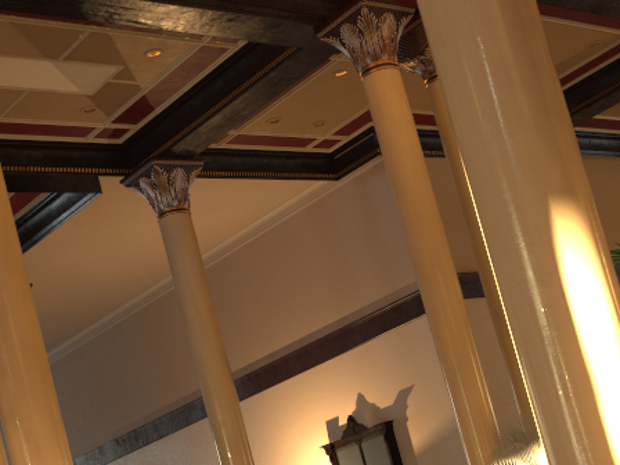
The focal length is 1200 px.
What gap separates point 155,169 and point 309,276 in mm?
4373

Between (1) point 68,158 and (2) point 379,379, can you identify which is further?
(2) point 379,379

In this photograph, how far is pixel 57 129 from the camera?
1268 centimetres

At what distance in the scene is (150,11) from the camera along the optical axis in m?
10.1

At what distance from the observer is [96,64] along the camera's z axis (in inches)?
452

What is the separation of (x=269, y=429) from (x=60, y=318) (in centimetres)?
450

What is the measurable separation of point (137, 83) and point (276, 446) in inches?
287

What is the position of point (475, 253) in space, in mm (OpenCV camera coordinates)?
(1521, 191, 11027)

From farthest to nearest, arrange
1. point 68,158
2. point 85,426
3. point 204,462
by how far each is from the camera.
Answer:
1. point 85,426
2. point 204,462
3. point 68,158

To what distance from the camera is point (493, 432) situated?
997cm

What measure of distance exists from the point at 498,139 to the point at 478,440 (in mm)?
6773

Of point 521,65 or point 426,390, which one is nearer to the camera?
point 521,65

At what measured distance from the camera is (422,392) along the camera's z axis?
15.4m

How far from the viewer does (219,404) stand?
1269 centimetres

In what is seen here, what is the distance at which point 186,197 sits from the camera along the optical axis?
527 inches

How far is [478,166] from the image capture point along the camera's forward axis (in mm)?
3582

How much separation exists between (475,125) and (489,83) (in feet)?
0.41

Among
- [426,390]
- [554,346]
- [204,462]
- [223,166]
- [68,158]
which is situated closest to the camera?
[554,346]

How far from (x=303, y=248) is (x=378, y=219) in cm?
155

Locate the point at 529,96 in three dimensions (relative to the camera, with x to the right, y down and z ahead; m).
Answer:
(0.64, -0.40, 3.54)

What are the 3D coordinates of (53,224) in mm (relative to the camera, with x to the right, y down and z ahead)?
(-2917, -48, 14586)

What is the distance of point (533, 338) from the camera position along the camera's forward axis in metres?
3.42

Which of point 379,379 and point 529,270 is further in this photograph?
point 379,379
